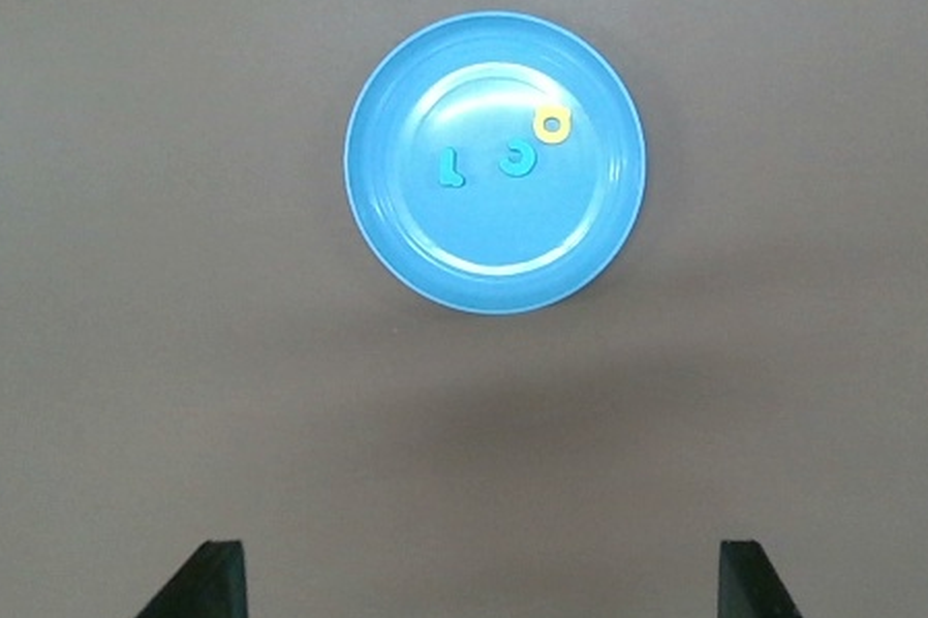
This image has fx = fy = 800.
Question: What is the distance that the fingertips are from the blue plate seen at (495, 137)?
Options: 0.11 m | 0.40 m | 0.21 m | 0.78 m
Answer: 0.40 m

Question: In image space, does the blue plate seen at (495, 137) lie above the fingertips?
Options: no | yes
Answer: yes

